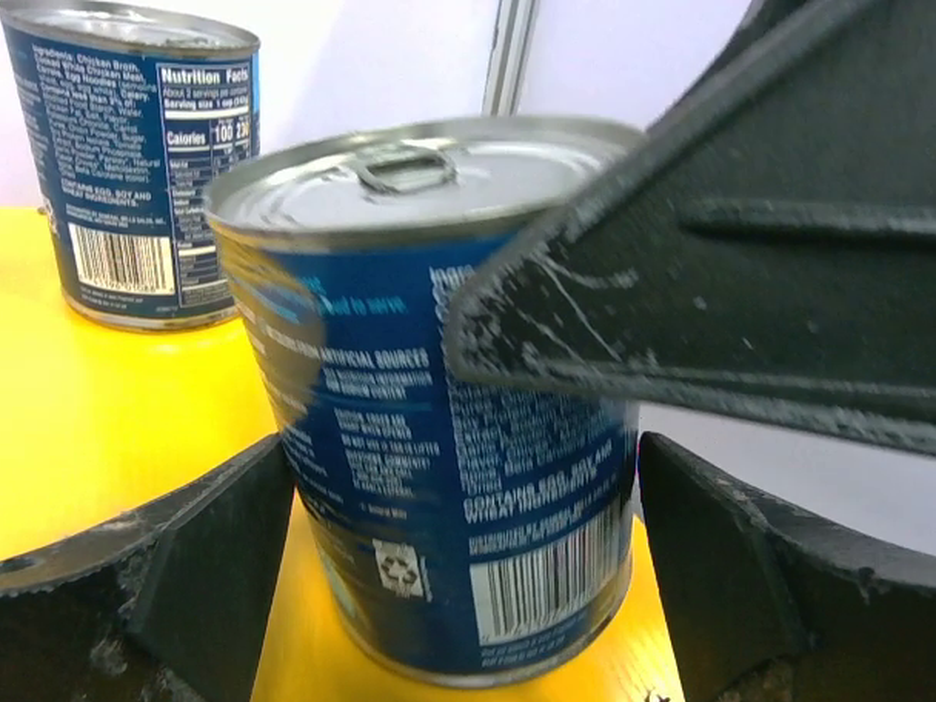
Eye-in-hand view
[request] Range to the blue Progresso soup can near (x=470, y=507)?
[reply] 10.3 centimeters
[request] How much lateral travel brings the tool tip in line with the blue Progresso soup can near (x=470, y=507)?
[reply] Right: 0.1 centimeters
